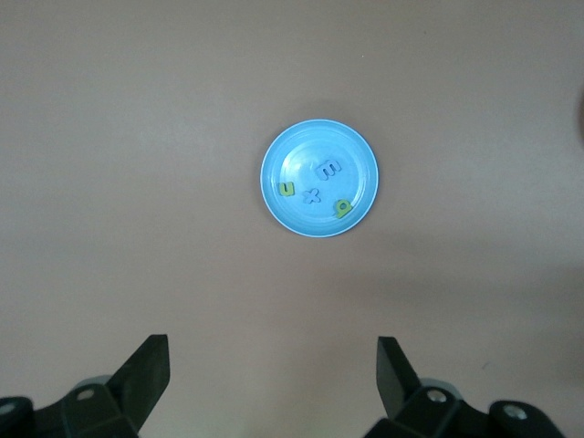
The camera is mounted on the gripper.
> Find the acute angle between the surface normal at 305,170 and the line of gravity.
About 2°
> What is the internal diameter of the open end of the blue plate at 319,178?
About 185 mm
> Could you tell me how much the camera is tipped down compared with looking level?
About 83°
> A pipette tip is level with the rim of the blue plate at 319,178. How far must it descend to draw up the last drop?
About 15 mm
